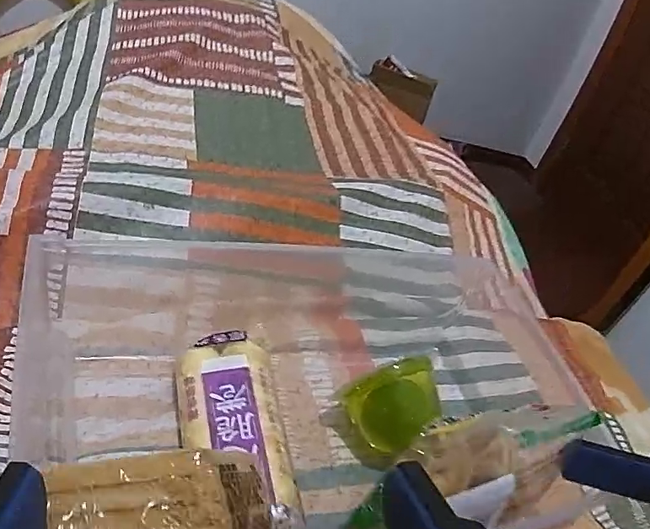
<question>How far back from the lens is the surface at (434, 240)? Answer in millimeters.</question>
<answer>461 mm.</answer>
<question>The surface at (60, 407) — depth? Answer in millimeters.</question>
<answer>I'd estimate 217 mm.</answer>
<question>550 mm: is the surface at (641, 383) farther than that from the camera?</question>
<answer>yes</answer>
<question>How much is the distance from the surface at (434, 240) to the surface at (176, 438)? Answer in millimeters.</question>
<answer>Roughly 307 mm in a straight line.</answer>
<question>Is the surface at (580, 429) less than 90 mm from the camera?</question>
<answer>no</answer>
